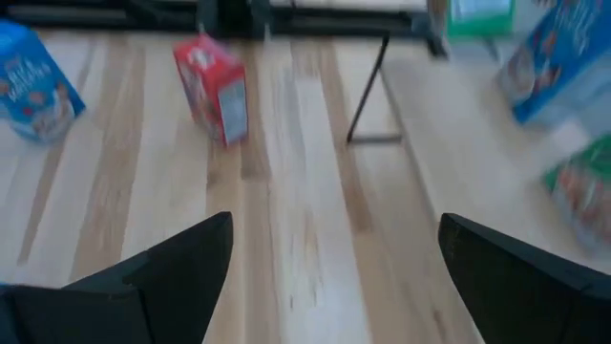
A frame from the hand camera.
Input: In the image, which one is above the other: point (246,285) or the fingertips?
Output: the fingertips
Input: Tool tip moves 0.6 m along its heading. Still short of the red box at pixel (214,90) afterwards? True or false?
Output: false
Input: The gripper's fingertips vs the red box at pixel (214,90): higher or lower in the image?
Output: lower
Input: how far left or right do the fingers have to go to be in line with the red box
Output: 0.113 m to the left
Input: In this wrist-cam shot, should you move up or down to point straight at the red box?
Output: up
